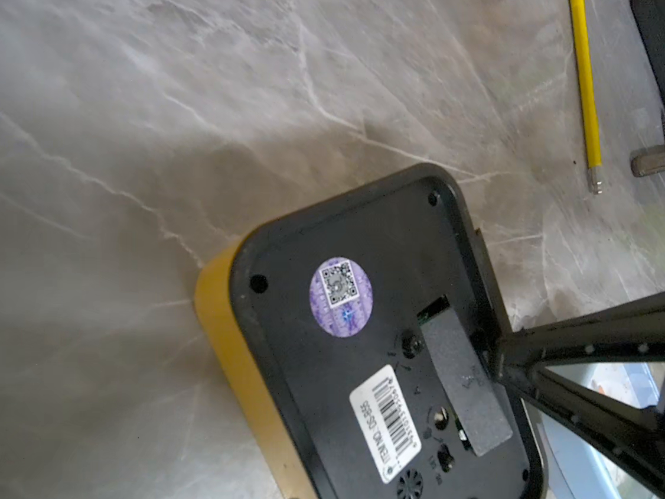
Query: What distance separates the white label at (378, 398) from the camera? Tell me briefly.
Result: Its depth is about 13.0 cm.
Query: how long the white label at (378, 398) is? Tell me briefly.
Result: 3.1 cm.
